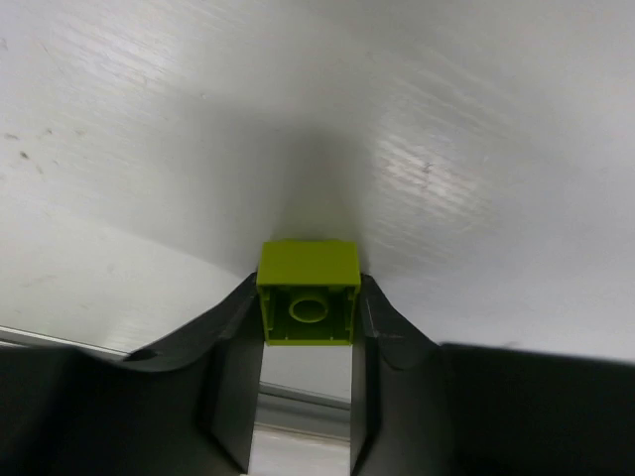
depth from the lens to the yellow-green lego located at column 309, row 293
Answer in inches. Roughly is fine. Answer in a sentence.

That's 5 inches.

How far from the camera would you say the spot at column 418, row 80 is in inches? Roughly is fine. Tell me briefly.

4 inches.

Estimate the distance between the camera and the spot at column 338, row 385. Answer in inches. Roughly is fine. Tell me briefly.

8 inches from the camera.

